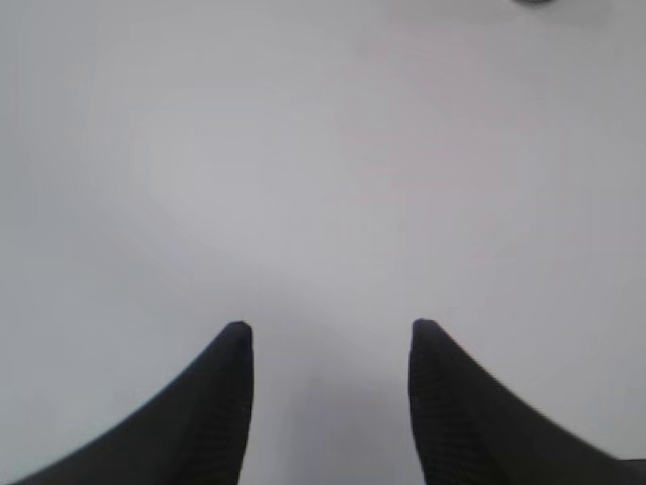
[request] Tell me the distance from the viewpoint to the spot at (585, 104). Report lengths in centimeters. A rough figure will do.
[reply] 34cm
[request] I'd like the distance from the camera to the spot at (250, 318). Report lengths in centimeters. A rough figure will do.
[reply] 30cm
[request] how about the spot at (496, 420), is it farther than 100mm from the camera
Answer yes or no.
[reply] No
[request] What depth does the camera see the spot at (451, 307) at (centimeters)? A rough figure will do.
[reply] 32cm
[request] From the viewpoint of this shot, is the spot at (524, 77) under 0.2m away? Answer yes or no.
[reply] No
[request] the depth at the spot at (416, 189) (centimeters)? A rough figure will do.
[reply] 32cm
